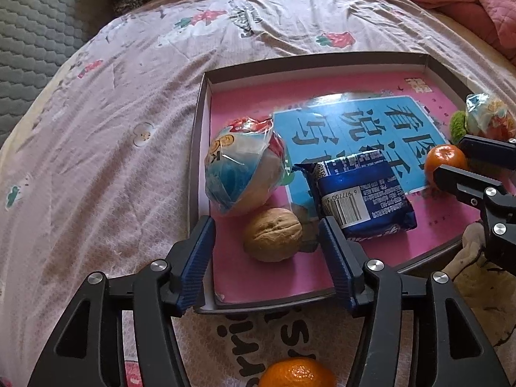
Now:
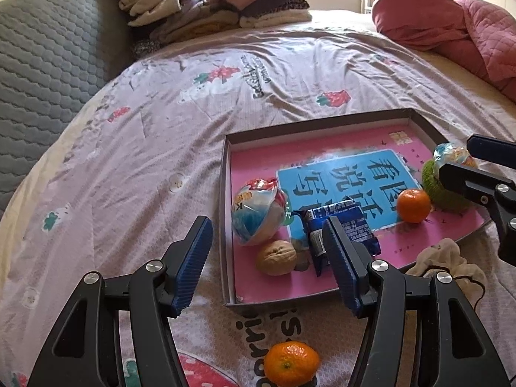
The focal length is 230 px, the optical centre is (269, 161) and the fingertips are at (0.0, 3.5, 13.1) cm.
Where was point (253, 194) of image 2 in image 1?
[236, 138]
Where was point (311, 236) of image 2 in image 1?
[324, 201]
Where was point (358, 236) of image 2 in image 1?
[389, 202]
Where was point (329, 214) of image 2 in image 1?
[348, 170]
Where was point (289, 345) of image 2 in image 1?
[294, 368]
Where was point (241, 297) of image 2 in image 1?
[222, 295]
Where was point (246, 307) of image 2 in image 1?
[230, 312]
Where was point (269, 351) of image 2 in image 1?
[266, 370]
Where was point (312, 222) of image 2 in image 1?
[324, 181]
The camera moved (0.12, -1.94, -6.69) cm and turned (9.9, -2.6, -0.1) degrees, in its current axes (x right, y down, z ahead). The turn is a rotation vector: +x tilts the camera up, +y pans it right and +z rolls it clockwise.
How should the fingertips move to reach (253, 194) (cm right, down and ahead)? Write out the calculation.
In image 1: (236, 138)
Lens distortion: too large to triangulate
Depth ≈ 19.8 cm
Right of the camera = (x - centre x) × depth / focal length = (253 - 269) × 19.8 / 230 = -1.4 cm
Down from the camera = (y - centre y) × depth / focal length = (194 - 161) × 19.8 / 230 = 2.8 cm
Offset = (right, down, depth) - fingertips = (-1.4, 2.8, 19.8) - (0.0, 3.5, 13.1) = (-1.4, -0.7, 6.7) cm
Would closing now pinch that exact spot? no
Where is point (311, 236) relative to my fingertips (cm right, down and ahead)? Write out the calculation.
In image 1: (324, 201)
Lens distortion: small
Without the rotation = (324, 201) rotated by (-9.9, 2.6, 0.1) degrees = (338, 245)
Shift in x = 338 - 311 = 27 px
Pixels from centre = 338 - 269 = 69 px
Depth = (focal length × move right - pixels from centre × move ahead) / shift = (230 × 0.12 - 69 × (-6.69)) / 27 = (27.6 - (-461.61)) / 27 = 489.21 / 27 = 18.1 cm
Right of the camera ≈ 3.5 cm
Down from the camera ≈ 6.2 cm
Offset = (right, down, depth) - fingertips = (3.5, 6.2, 18.1) - (0.0, 3.5, 13.1) = (3.5, 2.7, 5.0) cm
Would closing now pinch that exact spot? no
